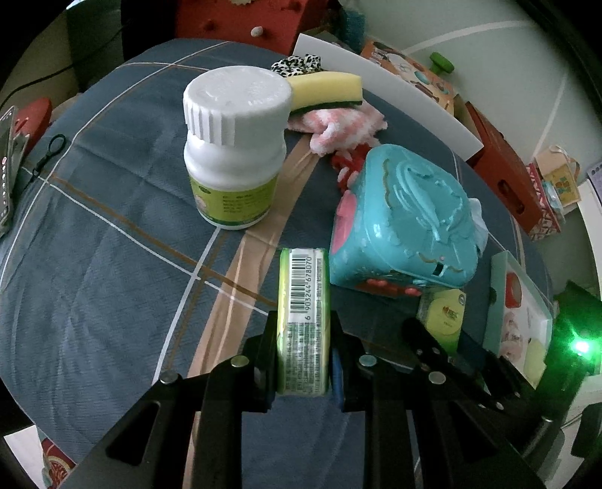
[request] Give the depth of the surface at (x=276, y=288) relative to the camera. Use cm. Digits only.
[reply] 15.7
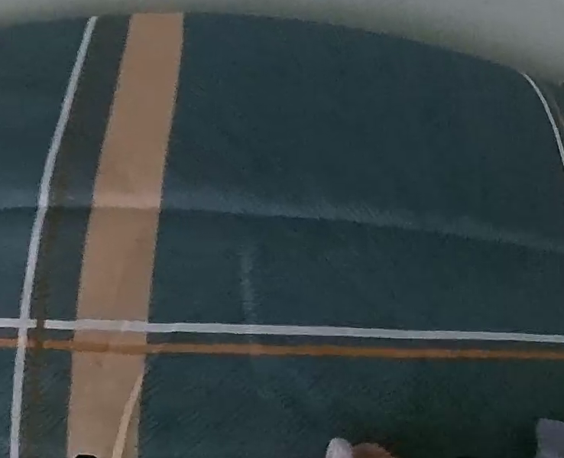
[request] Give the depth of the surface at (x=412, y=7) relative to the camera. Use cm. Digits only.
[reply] 24.2
